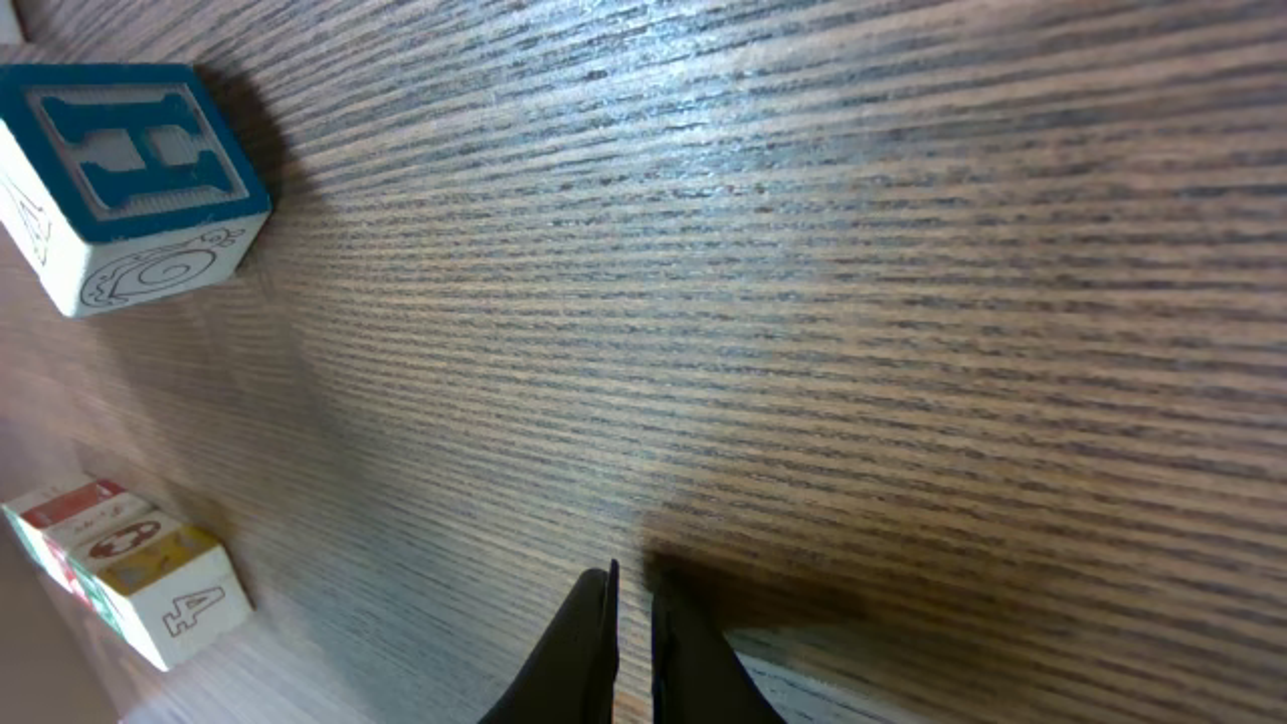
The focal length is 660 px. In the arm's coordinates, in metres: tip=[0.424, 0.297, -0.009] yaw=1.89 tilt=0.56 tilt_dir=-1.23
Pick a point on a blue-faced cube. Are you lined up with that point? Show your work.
Blue-faced cube: at (135, 204)
Spot straight below the gripper: (651, 581)
Gap right in the picture ≈ -0.083 m
Gap up in the picture ≈ 0.051 m
Picture right, in the arm's axes = (cos(yaw), sin(yaw)) = (cos(1.89), sin(1.89)) = (-0.314, 0.949)
Picture up, in the arm's axes = (-sin(yaw), cos(yaw)) = (-0.949, -0.314)
Move = gap right · picture right + gap up · picture up = -0.083 · (-0.314, 0.949) + 0.051 · (-0.949, -0.314) = (-0.022, -0.095) m
Target = tip + move = (0.424, 0.297) + (-0.022, -0.095) = (0.402, 0.202) m
Distance to move = √((-0.022)² + (-0.095)²) = 0.098 m
Lined up (within 0.02 m)? 0.098 ≥ 0.02, so no
